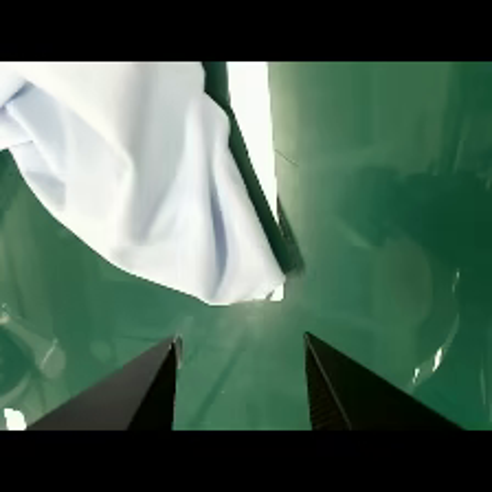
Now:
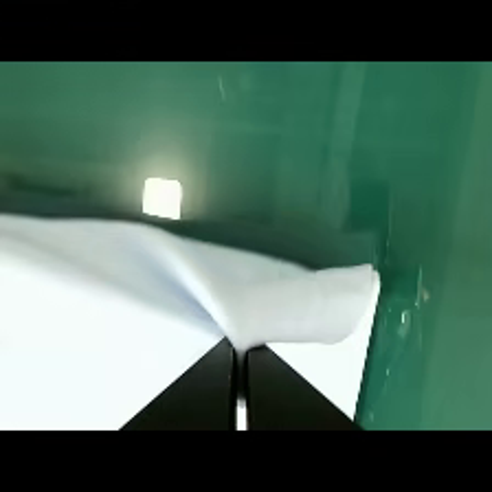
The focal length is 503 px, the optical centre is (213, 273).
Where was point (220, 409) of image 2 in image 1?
on the gripper
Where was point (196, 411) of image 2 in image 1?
on the gripper
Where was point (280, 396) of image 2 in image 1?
on the gripper
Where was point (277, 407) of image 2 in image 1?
on the gripper
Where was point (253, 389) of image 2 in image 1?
on the gripper
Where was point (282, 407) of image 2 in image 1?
on the gripper
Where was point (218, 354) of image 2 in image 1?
on the gripper
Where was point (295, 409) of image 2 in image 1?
on the gripper
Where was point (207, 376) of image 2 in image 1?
on the gripper
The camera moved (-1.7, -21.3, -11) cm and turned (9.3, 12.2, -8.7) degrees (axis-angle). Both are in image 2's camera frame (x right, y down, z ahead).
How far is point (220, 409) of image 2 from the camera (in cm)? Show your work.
Same point in image 1: it moves with the camera, so can't triangulate
Estimated depth ≈ 11.8 cm
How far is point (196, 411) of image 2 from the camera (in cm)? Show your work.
Same point in image 1: it moves with the camera, so can't triangulate
Estimated depth ≈ 11.1 cm
